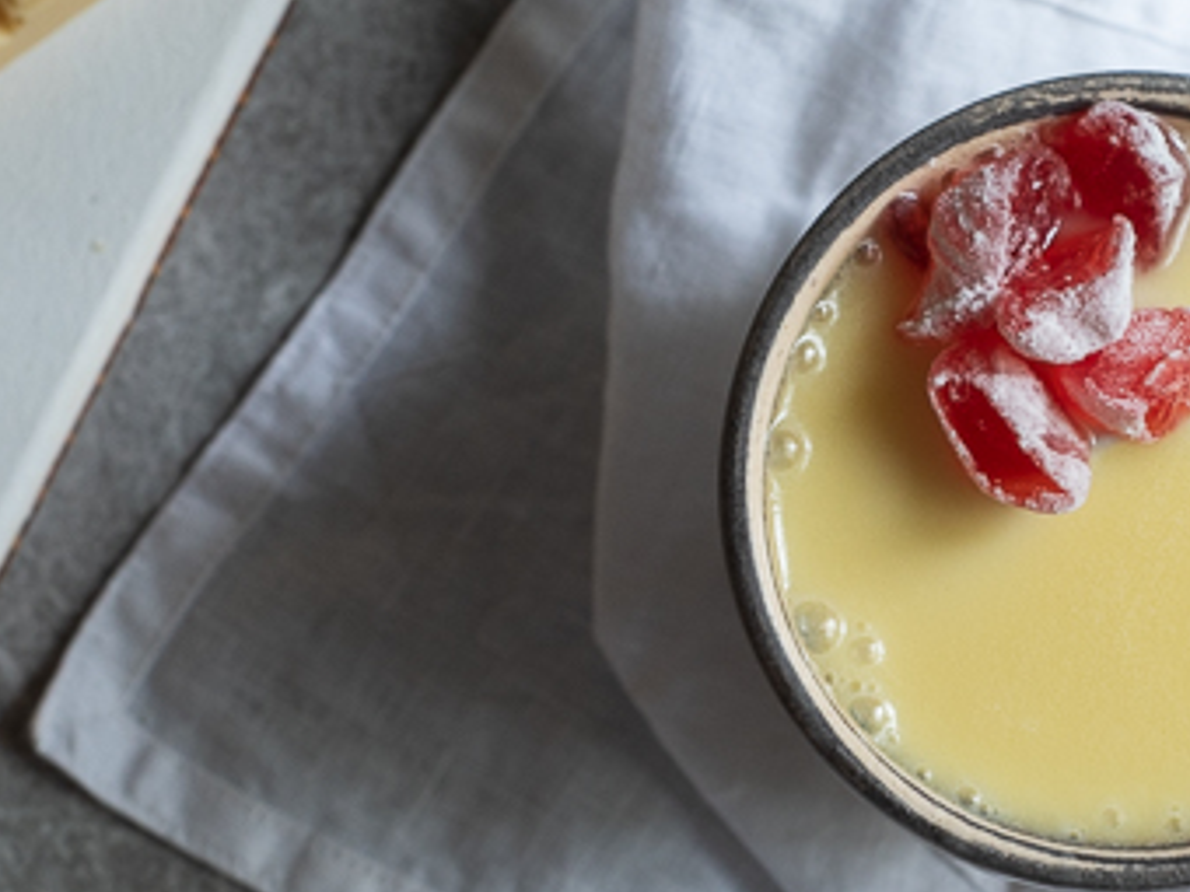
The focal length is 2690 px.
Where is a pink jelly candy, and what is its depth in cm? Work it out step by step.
Pixel: (988, 236)
Opposite edges: (918, 337), (1048, 148)
Span in the image = sqrt((1048 - 918)^2 + (337 - 148)^2) = 229 px
True span: about 2.4 cm
Distance = focal length * true span / span in the image = 2690 * 2.4 / 229 = 28.2 cm
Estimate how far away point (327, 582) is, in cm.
35.1
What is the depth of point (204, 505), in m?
0.350
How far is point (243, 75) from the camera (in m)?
0.344
